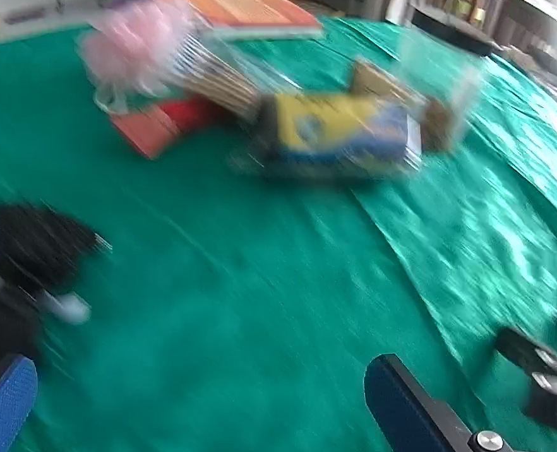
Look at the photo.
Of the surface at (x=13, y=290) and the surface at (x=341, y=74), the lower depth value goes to the surface at (x=13, y=290).
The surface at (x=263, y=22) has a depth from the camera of 0.47 m.
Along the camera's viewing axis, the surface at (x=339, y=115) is 0.26 m out.
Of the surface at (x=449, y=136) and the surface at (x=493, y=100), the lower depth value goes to the surface at (x=449, y=136).
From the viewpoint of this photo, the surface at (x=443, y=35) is 0.29 m away.
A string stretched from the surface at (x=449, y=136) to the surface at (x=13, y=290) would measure 0.37 m.
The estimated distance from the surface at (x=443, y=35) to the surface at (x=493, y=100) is 0.32 m.
